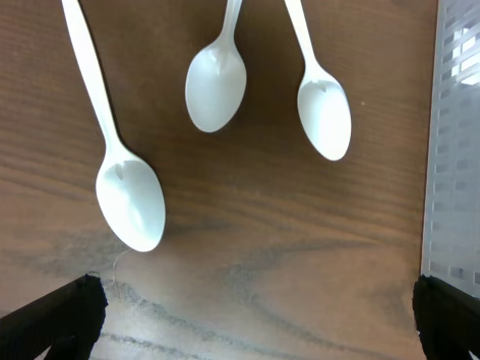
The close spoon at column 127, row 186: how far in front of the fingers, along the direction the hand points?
0.105m
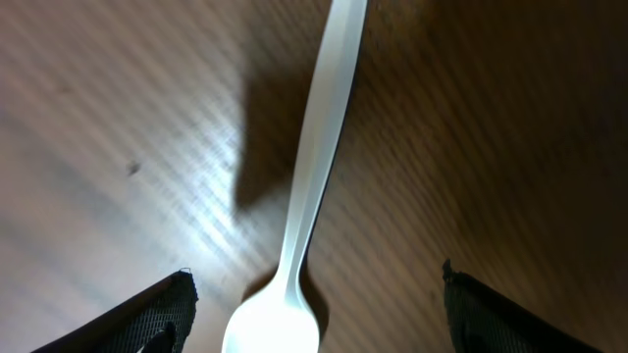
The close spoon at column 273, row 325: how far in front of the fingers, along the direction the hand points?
0.020m
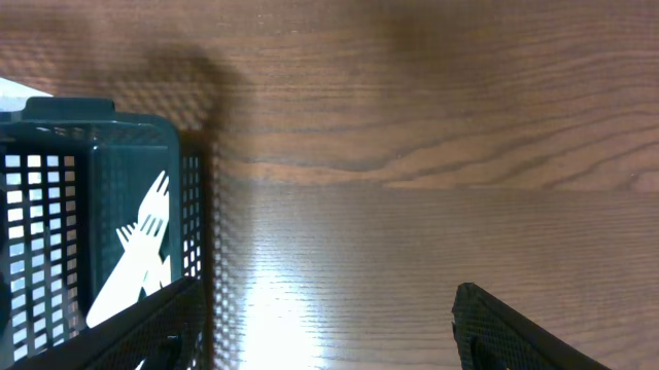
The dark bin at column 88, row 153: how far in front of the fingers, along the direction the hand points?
0.198m
